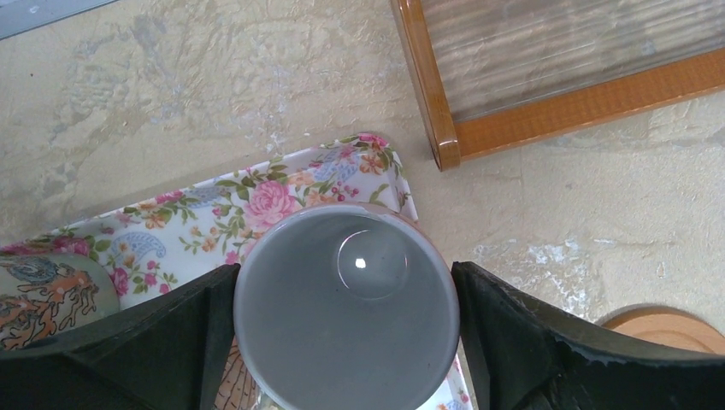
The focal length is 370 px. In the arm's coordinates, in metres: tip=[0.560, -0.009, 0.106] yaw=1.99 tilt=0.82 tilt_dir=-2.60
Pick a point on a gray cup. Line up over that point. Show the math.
Gray cup: at (345, 302)
Spot straight below the gripper: (365, 253)
Error right in the image: about -0.008 m
Error up in the image: about -0.025 m
Image right, in the arm's axes = (cos(yaw), sin(yaw)) = (cos(1.99), sin(1.99)) = (-0.407, 0.913)
Image up, in the arm's axes = (-sin(yaw), cos(yaw)) = (-0.913, -0.407)
Move = error right * image right + error up * image up = -0.008 * (-0.407, 0.913) + (-0.025) * (-0.913, -0.407) = (0.026, 0.003) m
New position = tip + move = (0.560, -0.009) + (0.026, 0.003) = (0.586, -0.006) m
Length of the move = sqrt(0.026^2 + 0.003^2) = 0.026 m
Lined up before the move (within 0.02 m)? 0.026 >= 0.02, so no
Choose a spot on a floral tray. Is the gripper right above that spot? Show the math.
Floral tray: at (159, 241)
Spot straight below the gripper: (365, 253)
Error right in the image: about -0.143 m
Error up in the image: about 0.001 m
Image right, in the arm's axes = (cos(yaw), sin(yaw)) = (cos(1.99), sin(1.99)) = (-0.407, 0.913)
Image up, in the arm's axes = (-sin(yaw), cos(yaw)) = (-0.913, -0.407)
Move = error right * image right + error up * image up = -0.143 * (-0.407, 0.913) + 0.001 * (-0.913, -0.407) = (0.057, -0.131) m
New position = tip + move = (0.560, -0.009) + (0.057, -0.131) = (0.617, -0.140) m
Length of the move = sqrt(0.057^2 + (-0.131)^2) = 0.143 m
Lined up (within 0.02 m)? 0.143 >= 0.02, so no
